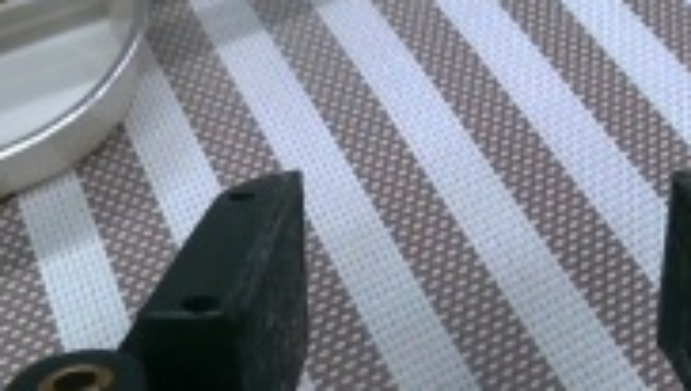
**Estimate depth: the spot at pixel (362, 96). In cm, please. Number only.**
16.1

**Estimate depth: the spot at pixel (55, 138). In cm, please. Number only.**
14.2

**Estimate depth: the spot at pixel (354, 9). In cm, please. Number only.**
17.4

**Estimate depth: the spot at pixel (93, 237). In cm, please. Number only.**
14.9

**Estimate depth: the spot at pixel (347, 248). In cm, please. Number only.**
14.3

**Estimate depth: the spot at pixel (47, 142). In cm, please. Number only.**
14.2

